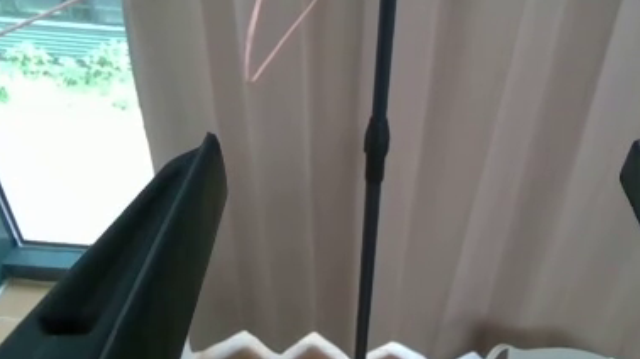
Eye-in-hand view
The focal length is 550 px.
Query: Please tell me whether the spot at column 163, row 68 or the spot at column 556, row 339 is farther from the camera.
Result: the spot at column 556, row 339
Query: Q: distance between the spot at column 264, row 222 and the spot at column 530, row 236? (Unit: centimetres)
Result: 55.1 centimetres
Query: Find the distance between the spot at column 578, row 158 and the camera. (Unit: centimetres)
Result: 95.2 centimetres
